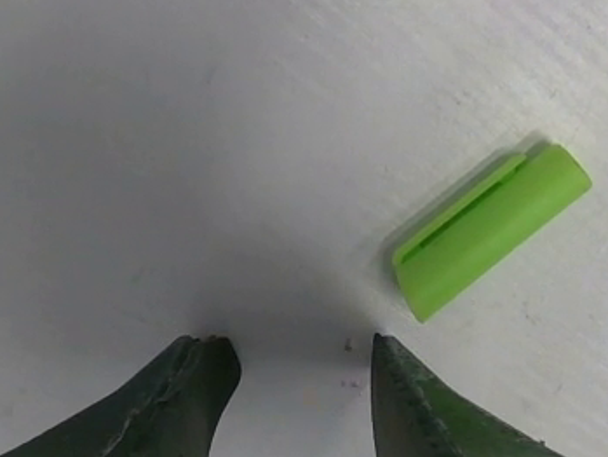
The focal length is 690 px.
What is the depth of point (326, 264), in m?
0.14
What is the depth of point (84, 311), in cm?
14.7
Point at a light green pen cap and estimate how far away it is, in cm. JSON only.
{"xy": [511, 201], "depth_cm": 13.0}
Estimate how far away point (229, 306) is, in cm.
14.6
